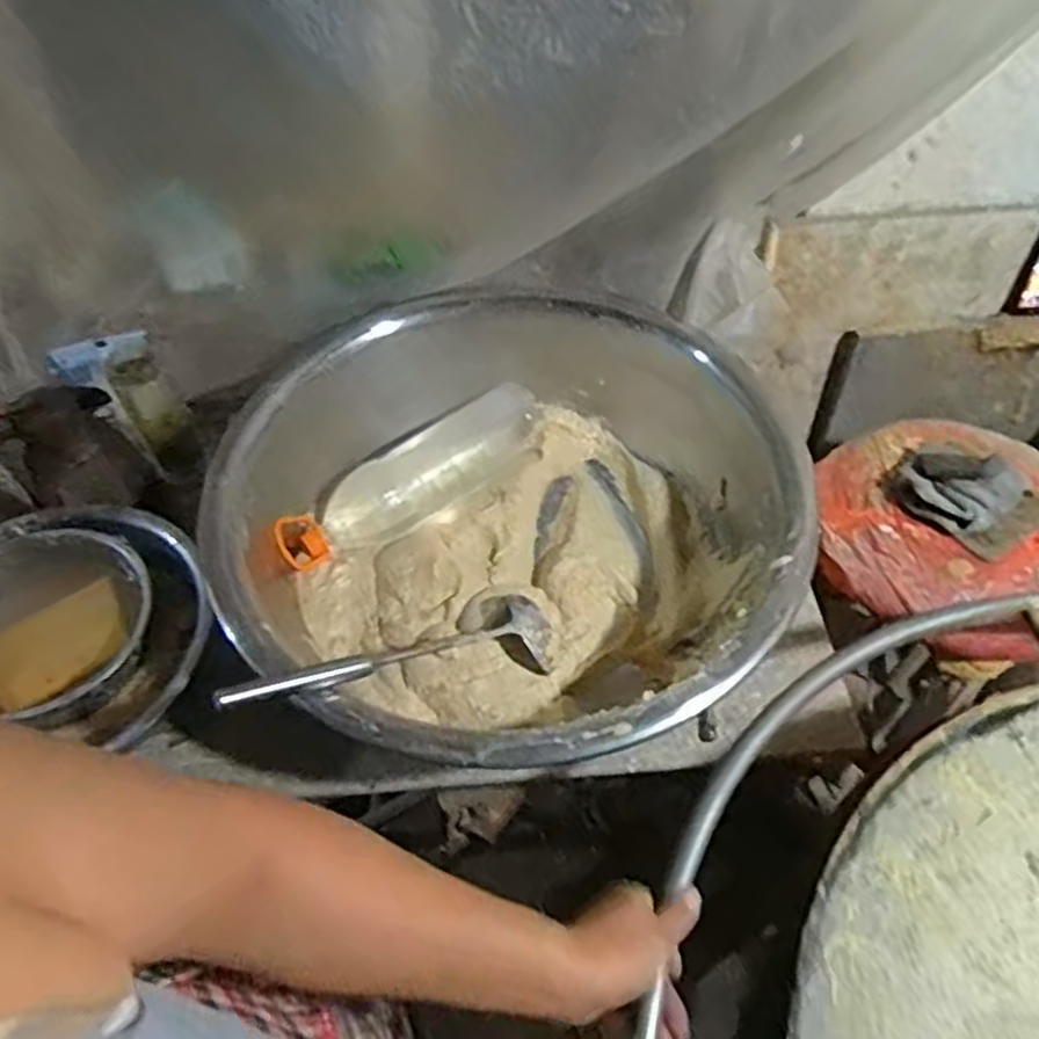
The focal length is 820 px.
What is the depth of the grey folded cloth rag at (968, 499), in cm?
91.2
